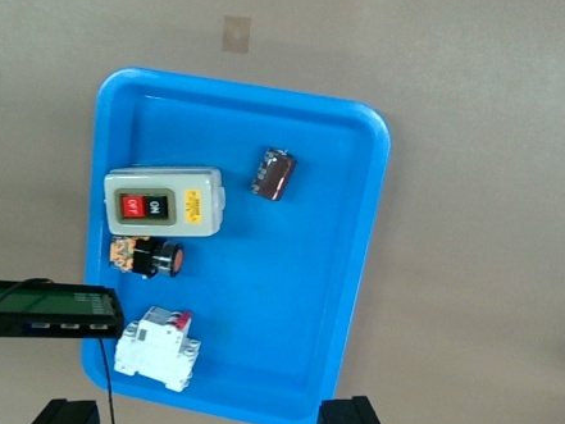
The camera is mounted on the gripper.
Is the breadth of the blue tray smaller than 500 mm? (Y/N) Y
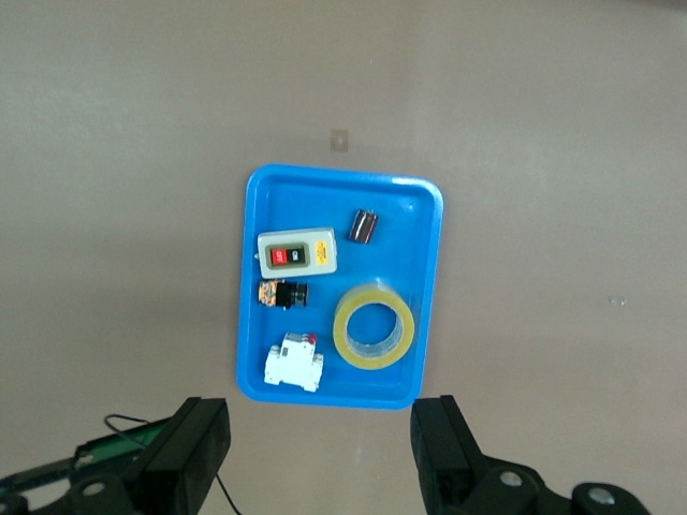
Is the breadth of the tape smaller than 200 mm? (Y/N) Y
